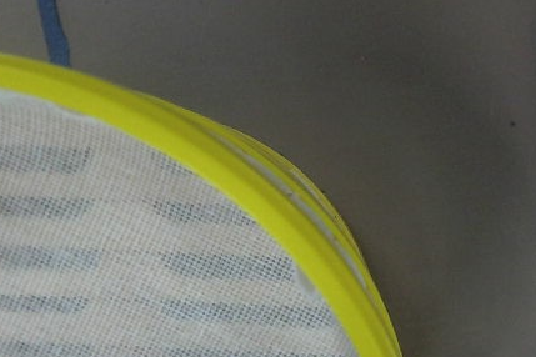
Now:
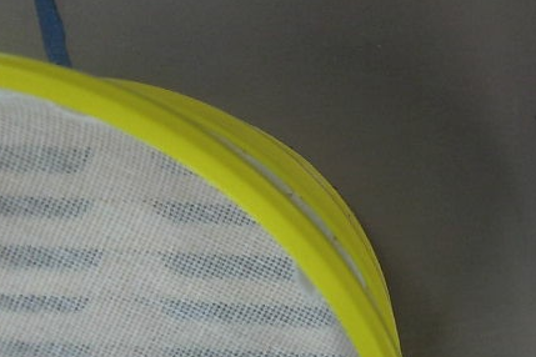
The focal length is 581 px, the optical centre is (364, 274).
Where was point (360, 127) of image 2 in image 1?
[345, 134]
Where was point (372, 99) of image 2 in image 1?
[357, 107]
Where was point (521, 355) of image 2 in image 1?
[501, 348]
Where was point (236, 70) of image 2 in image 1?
[228, 81]
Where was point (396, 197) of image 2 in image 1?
[380, 200]
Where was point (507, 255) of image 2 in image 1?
[486, 253]
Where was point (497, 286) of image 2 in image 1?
[477, 283]
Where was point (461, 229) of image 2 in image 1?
[442, 229]
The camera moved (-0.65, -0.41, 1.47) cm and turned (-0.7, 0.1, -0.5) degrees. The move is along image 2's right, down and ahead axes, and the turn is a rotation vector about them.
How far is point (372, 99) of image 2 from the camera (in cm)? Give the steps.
In image 1: (357, 107)
Lens distortion: small
Without the rotation = (357, 107) rotated by (0.7, -0.1, 0.5) degrees = (357, 99)
Shift in x = 357 − 372 = -15 px
Pixels from centre = 357 − 364 = -7 px
Depth = (focal length × move right − pixels from centre × move ahead) ÷ shift = (581 × (-0.65) − (-7) × 1.47) ÷ (-15) = (-377.65 − (-10.29)) ÷ (-15) = -367.36 ÷ (-15) = 24.5 cm
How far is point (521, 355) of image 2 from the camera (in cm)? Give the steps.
In image 1: (501, 348)
Lens distortion: small
Without the rotation = (501, 348) rotated by (0.7, -0.1, 0.5) degrees = (499, 342)
Shift in x = 499 − 521 = -22 px
Pixels from centre = 499 − 364 = 135 px
Depth = (focal length × move right − pixels from centre × move ahead) ÷ shift = (581 × (-0.65) − 135 × 1.47) ÷ (-22) = (-377.65 − 198.45) ÷ (-22) = -576.1 ÷ (-22) = 26.2 cm
